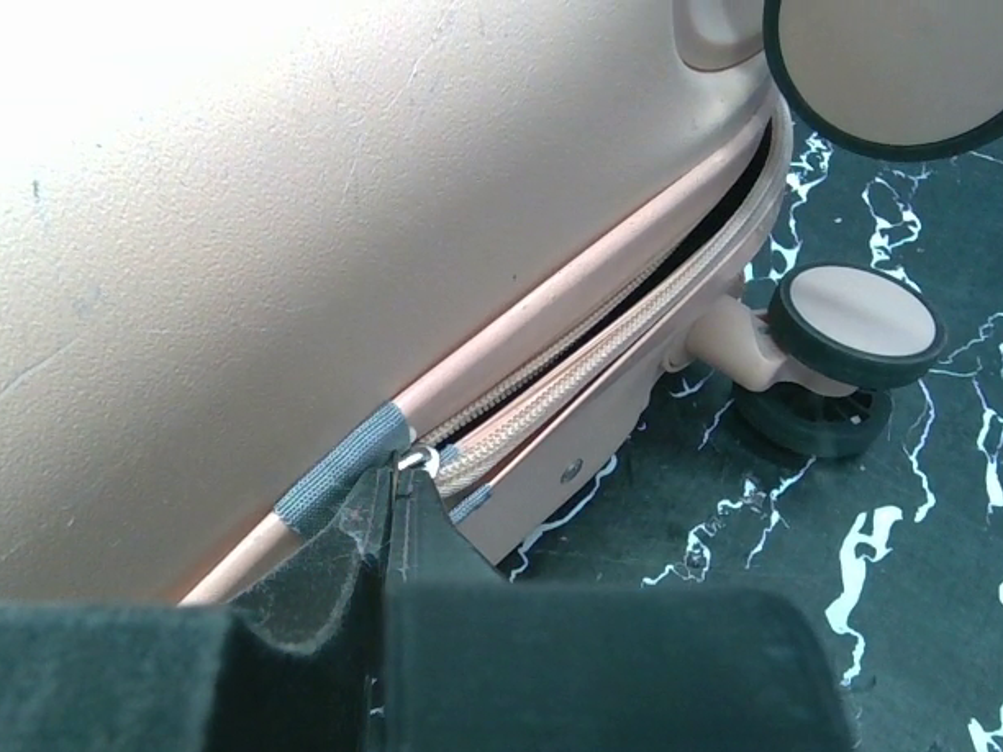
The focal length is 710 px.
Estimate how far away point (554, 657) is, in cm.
3.2
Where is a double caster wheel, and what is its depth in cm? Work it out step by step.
Pixel: (853, 323)
Edges: (793, 449), (881, 274)
Size in pixels = √((881 - 793)² + (449 - 274)²) = 196 px
True size ≈ 6.7 cm
Depth = focal length · true size / size in pixels = 710 · 6.7 / 196 = 24.3 cm
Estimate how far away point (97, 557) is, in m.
0.119
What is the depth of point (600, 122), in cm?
14.9
